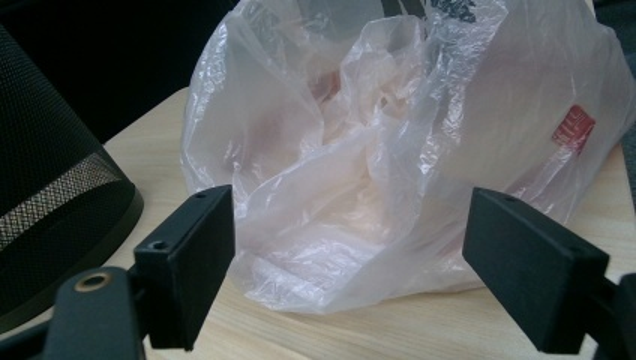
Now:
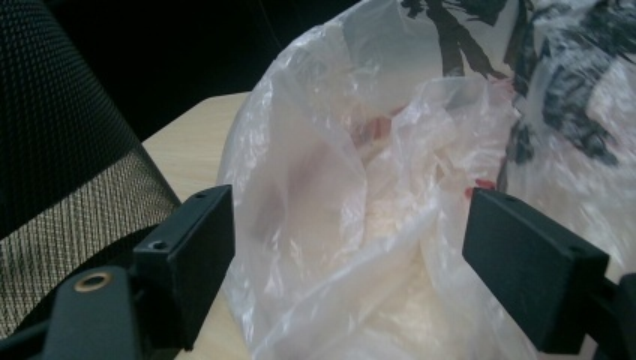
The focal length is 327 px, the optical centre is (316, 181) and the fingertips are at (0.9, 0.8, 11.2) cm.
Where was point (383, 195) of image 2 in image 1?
[338, 134]
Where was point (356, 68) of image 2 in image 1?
[307, 21]
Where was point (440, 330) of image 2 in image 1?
[382, 218]
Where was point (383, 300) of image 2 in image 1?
[334, 200]
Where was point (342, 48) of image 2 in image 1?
[292, 2]
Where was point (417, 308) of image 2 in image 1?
[365, 208]
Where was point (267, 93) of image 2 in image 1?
[223, 36]
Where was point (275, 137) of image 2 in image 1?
[231, 71]
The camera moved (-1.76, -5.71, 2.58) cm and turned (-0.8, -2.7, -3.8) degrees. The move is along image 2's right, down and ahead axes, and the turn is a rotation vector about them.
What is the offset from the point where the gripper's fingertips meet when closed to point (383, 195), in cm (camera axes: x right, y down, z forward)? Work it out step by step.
Same point in image 1: (338, 134)
Lens distortion: small
With the camera's turn undone = (338, 134) rotated by (0.8, 2.7, 3.8) degrees = (357, 131)
Parallax in y = 131 − 195 = -64 px
Pixels from centre = 131 − 181 = -50 px
Depth = (focal length × move down − pixels from centre × move ahead) / parallax = (327 × (-5.71) − (-50) × 2.58) / (-64) = (-1867.17 − (-129)) / (-64) = -1738.17 / (-64) = 27.2 cm
Right of the camera = (x − centre x) × depth / focal length = (383 − 316) × 27.2 / 327 = 5.6 cm
Down from the camera = (y − centre y) × depth / focal length = (195 − 181) × 27.2 / 327 = 1.2 cm
From the fingertips = (right, down, depth) − fingertips = (5.6, 1.2, 27.2) − (0.9, 0.8, 11.2) = (4.7, 0.4, 16.0) cm
Between the fingers? no
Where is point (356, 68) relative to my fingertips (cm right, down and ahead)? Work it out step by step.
Same point in image 1: (307, 21)
Lens distortion: small
With the camera's turn undone = (307, 21) rotated by (0.8, 2.7, 3.8) degrees = (333, 15)
Parallax in y = 15 − 68 = -53 px
Pixels from centre = 15 − 181 = -166 px
Depth = (focal length × move down − pixels from centre × move ahead) / parallax = (327 × (-5.71) − (-166) × 2.58) / (-53) = (-1867.17 − (-428.28)) / (-53) = -1438.89 / (-53) = 27.1 cm
Right of the camera = (x − centre x) × depth / focal length = (356 − 316) × 27.1 / 327 = 3.3 cm
Down from the camera = (y − centre y) × depth / focal length = (68 − 181) × 27.1 / 327 = -9.4 cm
From the fingertips = (right, down, depth) − fingertips = (3.3, -9.4, 27.1) − (0.9, 0.8, 11.2) = (2.4, -10.2, 15.9) cm
Between the fingers? no
